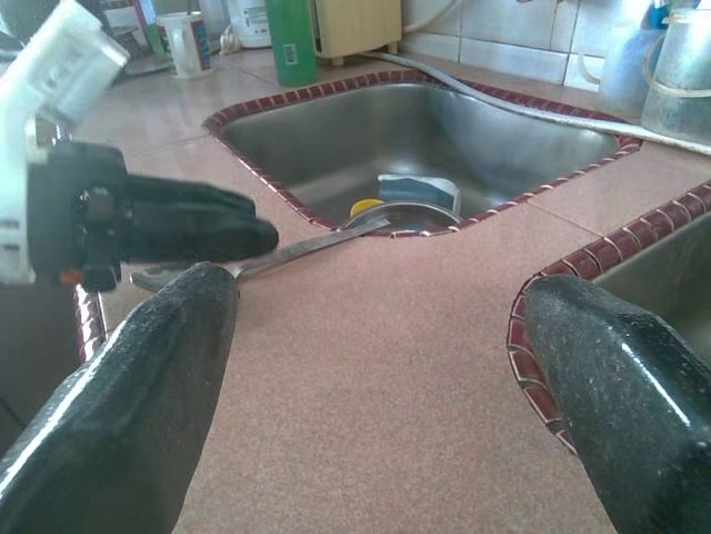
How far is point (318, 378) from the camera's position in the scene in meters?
0.203

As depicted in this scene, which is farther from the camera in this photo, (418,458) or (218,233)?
(218,233)

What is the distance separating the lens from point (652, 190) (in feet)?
1.053

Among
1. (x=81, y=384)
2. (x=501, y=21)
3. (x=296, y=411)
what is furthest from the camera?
(x=501, y=21)

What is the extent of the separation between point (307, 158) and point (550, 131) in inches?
12.95

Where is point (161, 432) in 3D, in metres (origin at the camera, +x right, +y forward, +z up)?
(-0.027, 0.063, -0.024)

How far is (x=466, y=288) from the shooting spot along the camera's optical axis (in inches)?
9.71

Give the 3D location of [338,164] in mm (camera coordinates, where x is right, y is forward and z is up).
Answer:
(-26, 681, 148)

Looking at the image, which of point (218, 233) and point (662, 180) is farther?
point (662, 180)

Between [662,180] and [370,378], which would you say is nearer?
[370,378]

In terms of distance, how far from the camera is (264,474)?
169mm

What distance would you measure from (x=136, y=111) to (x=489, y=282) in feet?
1.842

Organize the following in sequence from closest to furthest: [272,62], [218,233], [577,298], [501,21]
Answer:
[577,298] < [218,233] < [501,21] < [272,62]

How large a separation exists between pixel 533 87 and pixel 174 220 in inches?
19.71

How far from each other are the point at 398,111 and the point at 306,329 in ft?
1.705

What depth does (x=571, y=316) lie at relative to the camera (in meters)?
0.080

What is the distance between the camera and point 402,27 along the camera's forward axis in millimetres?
753

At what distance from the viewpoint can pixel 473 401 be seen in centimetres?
18.7

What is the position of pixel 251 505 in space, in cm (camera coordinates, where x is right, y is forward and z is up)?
(-3.7, 16.0, -8.8)

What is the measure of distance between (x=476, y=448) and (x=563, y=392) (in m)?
0.099

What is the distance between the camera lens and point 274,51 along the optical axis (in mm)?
623

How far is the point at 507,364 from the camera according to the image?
201 millimetres

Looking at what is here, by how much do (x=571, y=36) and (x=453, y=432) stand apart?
53.0cm
